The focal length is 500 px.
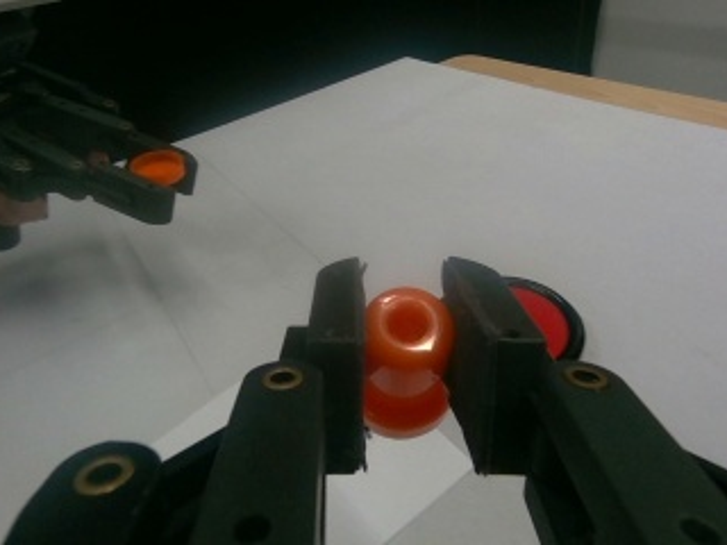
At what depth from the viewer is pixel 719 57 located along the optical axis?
1376 millimetres

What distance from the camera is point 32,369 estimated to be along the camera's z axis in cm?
26.7

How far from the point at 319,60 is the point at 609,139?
553mm

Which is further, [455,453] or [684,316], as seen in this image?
[684,316]

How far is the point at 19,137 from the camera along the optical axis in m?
0.23

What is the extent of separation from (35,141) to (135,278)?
10.8 cm

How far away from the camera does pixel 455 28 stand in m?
1.07

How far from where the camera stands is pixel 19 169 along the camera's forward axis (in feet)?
0.74

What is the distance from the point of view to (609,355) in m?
0.22

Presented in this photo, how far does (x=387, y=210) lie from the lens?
1.119 ft

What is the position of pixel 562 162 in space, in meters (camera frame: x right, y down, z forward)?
(0.144, -0.080, 0.356)

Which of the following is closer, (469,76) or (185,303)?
(185,303)

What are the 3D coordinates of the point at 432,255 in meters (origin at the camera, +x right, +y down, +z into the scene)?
(0.041, -0.010, 0.294)

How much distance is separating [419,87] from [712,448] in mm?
429

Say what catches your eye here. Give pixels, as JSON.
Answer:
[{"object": "small orange bottle", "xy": [407, 359]}]

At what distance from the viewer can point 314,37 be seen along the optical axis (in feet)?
2.55

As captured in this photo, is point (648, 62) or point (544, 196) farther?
point (648, 62)

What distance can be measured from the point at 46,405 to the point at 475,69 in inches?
22.03
